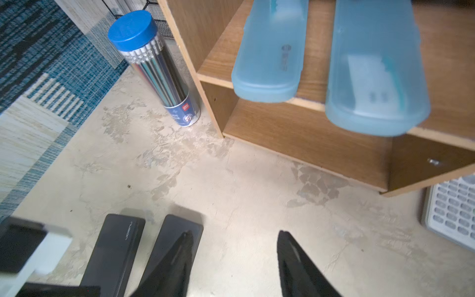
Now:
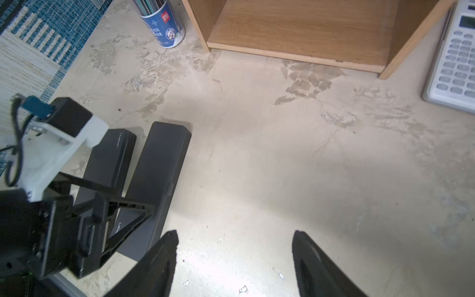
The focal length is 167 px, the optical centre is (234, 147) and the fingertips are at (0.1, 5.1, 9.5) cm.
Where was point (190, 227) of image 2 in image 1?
out of view
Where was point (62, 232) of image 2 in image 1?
out of view
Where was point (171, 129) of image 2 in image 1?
[184, 227]
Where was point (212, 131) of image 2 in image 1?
[225, 228]
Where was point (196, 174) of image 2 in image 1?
[207, 276]
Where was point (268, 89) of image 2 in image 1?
[280, 188]
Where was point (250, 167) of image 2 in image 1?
[263, 277]
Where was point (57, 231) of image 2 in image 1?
out of view
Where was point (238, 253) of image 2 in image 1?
out of view
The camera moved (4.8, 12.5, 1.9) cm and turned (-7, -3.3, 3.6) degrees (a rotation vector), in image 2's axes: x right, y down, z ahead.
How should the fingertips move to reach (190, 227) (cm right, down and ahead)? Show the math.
Same point in image 1: out of view, so can't triangulate
Depth ≈ 25.5 cm
Right of the camera ≈ -6.7 cm
Down from the camera ≈ 11.3 cm
From the fingertips = (right, down, depth) − fingertips = (-6.7, 11.3, 25.5) − (0.1, 5.1, 9.5) = (-6.8, 6.2, 16.0) cm
Between the fingers? no
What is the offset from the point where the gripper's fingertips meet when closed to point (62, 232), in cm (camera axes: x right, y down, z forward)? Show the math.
Same point in image 1: out of view, so can't triangulate
Depth ≈ 14.3 cm
Right of the camera ≈ -14.9 cm
Down from the camera ≈ 6.8 cm
From the fingertips = (right, down, depth) − fingertips = (-14.9, 6.8, 14.3) − (0.1, 5.1, 9.5) = (-15.0, 1.7, 4.8) cm
Between the fingers? no
